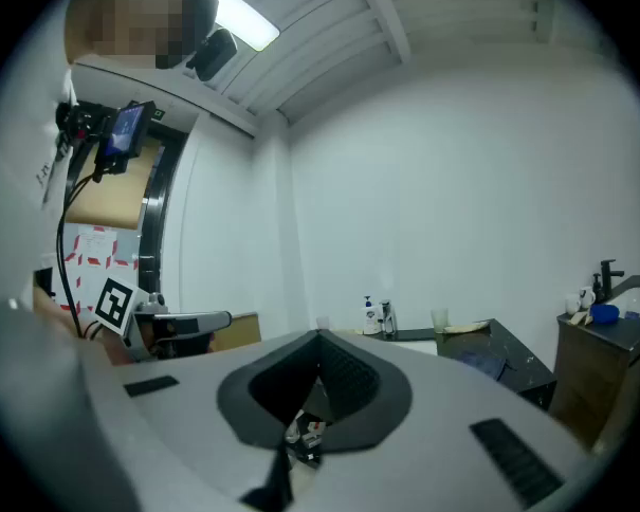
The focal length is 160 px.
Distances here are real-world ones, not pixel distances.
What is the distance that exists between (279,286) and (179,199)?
36.83 inches

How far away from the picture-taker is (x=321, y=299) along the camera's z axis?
107.2 centimetres

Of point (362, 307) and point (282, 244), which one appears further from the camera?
point (282, 244)

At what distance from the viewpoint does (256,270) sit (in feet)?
3.818

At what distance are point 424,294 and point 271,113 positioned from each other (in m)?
2.167

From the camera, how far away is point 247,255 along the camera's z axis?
1203 mm

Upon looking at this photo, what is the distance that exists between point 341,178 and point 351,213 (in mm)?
287

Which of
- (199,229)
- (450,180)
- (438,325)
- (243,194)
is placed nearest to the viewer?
(438,325)

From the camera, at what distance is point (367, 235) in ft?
3.037

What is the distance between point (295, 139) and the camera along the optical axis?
54.10 inches

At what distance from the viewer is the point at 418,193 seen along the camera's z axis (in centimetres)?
76.9

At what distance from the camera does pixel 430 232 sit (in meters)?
0.729

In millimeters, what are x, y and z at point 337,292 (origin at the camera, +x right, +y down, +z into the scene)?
(116, 234, 1007)

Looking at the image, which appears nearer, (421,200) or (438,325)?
(438,325)

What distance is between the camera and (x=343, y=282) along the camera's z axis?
3.251 feet

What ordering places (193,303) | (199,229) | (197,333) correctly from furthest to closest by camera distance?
1. (199,229)
2. (193,303)
3. (197,333)

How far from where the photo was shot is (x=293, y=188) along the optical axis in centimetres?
128.8

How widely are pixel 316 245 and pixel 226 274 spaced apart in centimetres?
68.2

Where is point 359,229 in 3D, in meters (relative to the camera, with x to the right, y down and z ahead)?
(0.241, -0.166, 0.959)

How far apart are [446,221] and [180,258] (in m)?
1.542

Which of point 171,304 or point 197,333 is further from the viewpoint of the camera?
point 171,304

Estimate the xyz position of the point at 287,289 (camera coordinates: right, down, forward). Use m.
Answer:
(-0.211, 0.215, 1.004)

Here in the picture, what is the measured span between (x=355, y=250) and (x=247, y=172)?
4.126 ft
